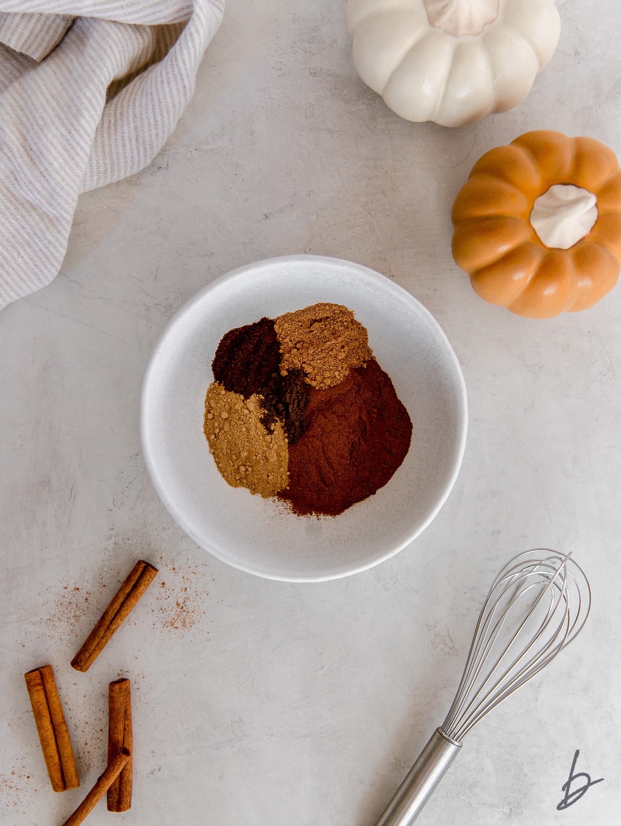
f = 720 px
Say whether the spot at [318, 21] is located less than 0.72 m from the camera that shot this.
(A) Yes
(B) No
(A)
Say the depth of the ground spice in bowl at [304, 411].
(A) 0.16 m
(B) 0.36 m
(B)
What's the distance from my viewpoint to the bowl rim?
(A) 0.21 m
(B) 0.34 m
(B)
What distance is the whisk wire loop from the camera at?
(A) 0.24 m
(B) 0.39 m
(B)
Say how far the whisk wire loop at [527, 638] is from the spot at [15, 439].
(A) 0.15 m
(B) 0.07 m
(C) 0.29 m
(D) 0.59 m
(C)
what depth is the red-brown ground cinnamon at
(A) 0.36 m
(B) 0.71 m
(A)
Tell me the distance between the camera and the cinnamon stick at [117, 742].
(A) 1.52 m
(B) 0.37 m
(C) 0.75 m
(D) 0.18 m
(B)
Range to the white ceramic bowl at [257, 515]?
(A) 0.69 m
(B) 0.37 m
(B)
